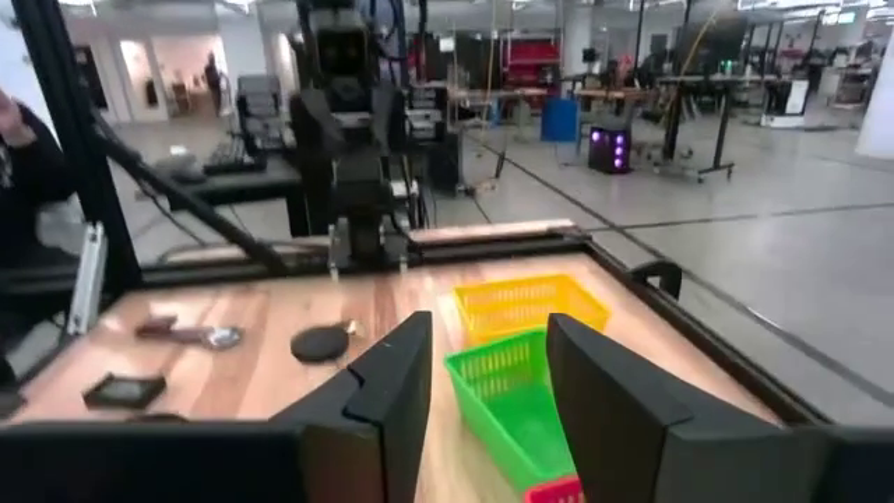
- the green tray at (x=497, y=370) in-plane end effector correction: Right 3.8 centimetres and down 20.3 centimetres
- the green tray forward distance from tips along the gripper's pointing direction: 27.4 centimetres
